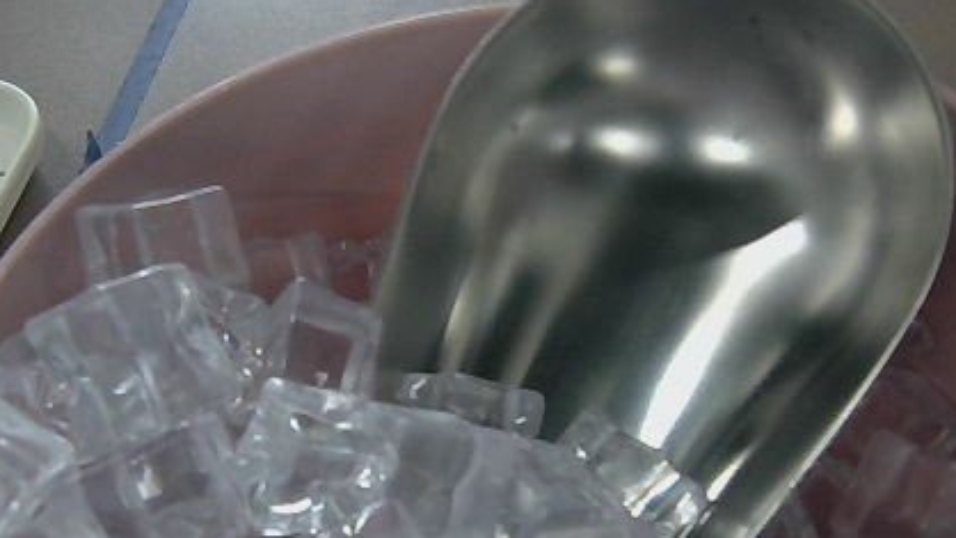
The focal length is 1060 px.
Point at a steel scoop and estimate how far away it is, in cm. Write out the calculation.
Pixel: (675, 214)
Endpoints: (508, 17), (920, 298)
Apparent span = √((920 − 508)² + (298 − 17)²) = 499 px
Physical span ≈ 9.5 cm
Distance from the camera = focal length × physical span ÷ apparent span = 1060 × 9.5 ÷ 499 = 20.2 cm
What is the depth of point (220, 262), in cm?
22.6
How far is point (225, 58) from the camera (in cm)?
39.5
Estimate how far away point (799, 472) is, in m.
0.190
